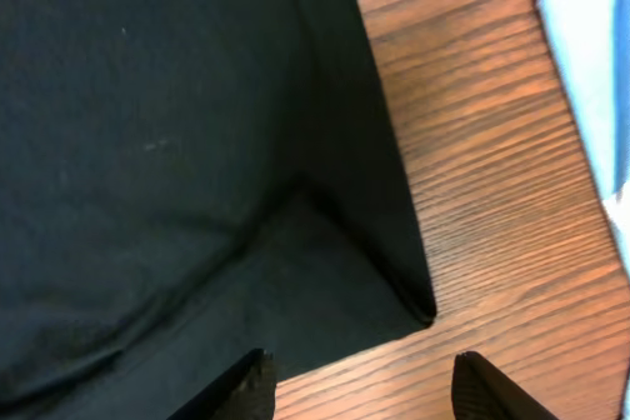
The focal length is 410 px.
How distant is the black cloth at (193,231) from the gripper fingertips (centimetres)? I'd put it at 11.3 centimetres.
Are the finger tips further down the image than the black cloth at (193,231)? Yes.
